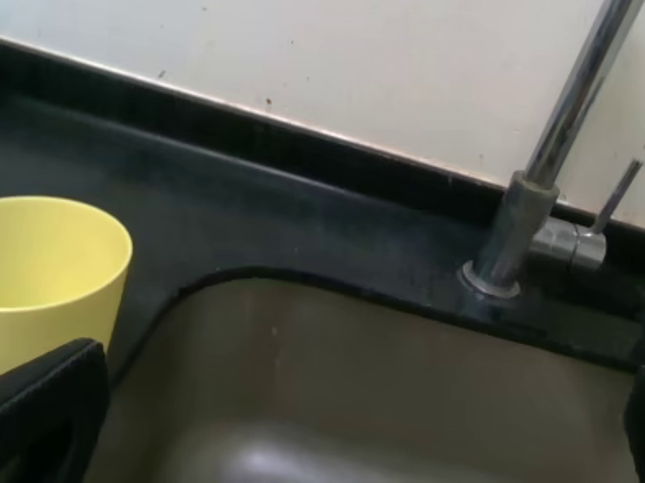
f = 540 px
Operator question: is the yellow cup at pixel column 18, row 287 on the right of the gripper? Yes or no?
no
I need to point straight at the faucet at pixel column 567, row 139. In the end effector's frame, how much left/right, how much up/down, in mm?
You'd move 142 millimeters to the right and 77 millimeters down.
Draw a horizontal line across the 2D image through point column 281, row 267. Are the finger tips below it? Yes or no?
Yes.
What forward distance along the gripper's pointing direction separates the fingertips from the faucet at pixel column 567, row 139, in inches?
About 11.9 inches, forward only.
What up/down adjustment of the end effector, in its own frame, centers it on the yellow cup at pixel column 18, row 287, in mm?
The gripper should go 84 millimeters down.
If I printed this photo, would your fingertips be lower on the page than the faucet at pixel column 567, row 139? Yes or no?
Yes.
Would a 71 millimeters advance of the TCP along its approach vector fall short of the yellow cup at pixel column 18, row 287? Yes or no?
yes
